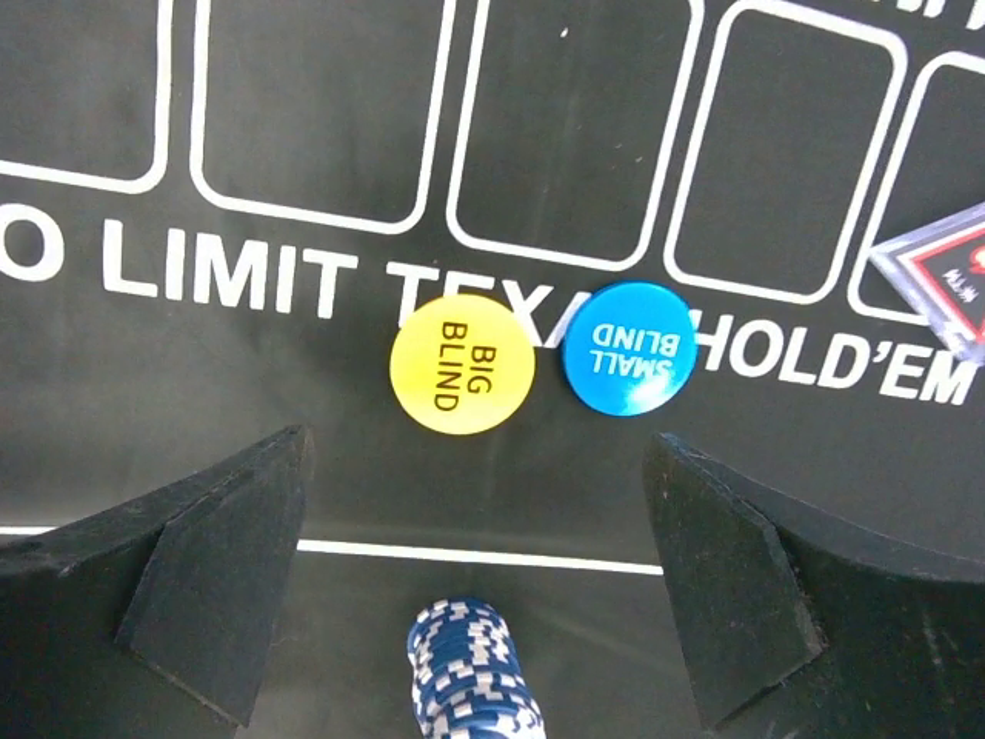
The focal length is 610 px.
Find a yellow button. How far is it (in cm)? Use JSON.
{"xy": [464, 361], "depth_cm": 21.0}
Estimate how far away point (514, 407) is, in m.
0.22
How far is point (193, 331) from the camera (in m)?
0.20
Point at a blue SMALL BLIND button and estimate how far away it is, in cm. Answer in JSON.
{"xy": [631, 339], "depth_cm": 21.7}
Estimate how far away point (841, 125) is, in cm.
21.1
